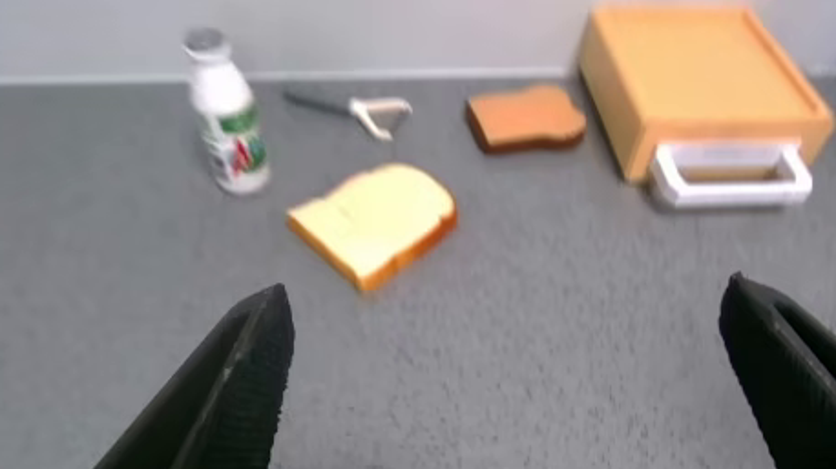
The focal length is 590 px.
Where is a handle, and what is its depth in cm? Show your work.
Position in the image: (679, 156)
Endpoints: (652, 175), (809, 175)
Size in the image = 809 - 652 = 157 px
Actual size ≈ 15.2 cm
Depth = focal length * actual size / size in the image = 590 * 15.2 / 157 = 57.1 cm
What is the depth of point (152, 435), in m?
0.080
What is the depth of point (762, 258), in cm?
55.6
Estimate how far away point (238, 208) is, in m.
0.555
